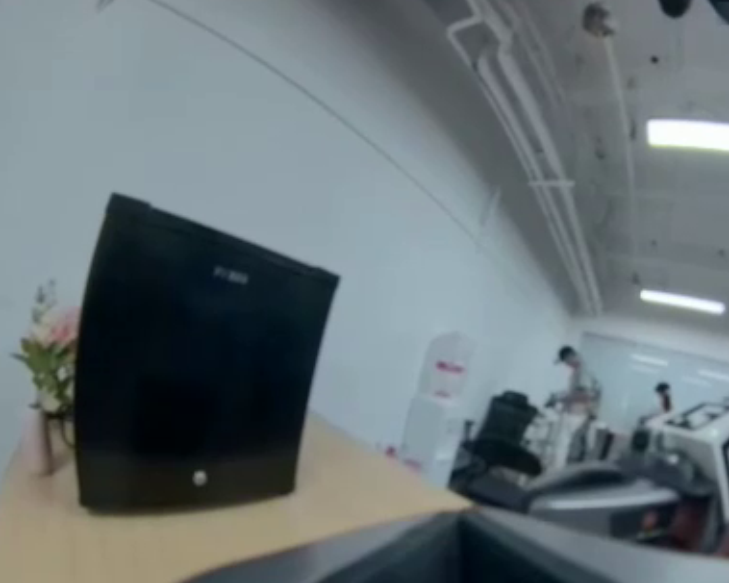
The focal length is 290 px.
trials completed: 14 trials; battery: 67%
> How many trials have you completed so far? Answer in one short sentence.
I have completed 14 trials.
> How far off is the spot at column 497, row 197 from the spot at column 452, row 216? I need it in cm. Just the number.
67
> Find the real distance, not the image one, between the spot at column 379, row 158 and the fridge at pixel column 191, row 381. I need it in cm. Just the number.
150
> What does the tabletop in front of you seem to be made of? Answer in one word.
Wood
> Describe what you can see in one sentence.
A black box-shaped appliance stands on a light wooden surface beside some flowers, with a water dispenser, an office chair, people and equipment in the room behind.
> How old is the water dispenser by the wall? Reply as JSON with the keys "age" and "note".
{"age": null, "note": "I can't tell the age of the water dispenser from a photo."}
